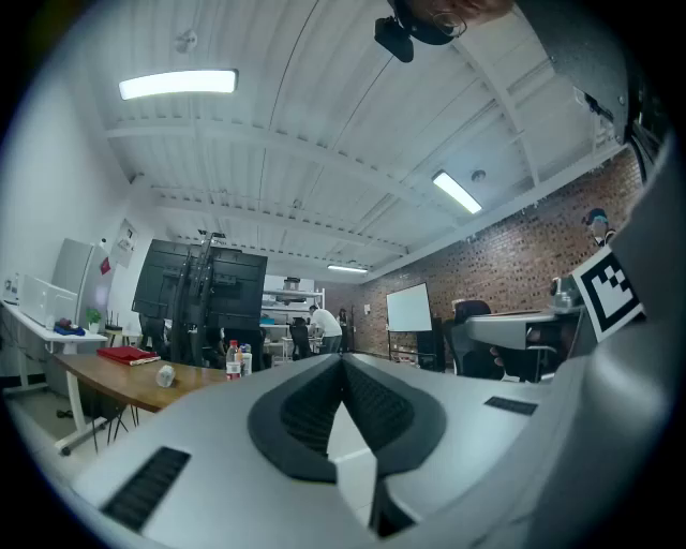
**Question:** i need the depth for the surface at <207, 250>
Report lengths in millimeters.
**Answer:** About 1246 mm.

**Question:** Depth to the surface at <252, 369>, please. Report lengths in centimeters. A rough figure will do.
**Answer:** Estimated at 173 cm.

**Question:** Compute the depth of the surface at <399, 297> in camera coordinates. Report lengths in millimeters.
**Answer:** It's about 3713 mm away.

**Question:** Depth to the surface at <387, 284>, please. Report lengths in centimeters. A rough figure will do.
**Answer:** About 502 cm from the camera.

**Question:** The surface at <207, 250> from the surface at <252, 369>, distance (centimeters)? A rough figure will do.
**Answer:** Around 154 cm, point to point.

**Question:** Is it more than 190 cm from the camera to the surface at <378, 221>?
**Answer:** Yes.

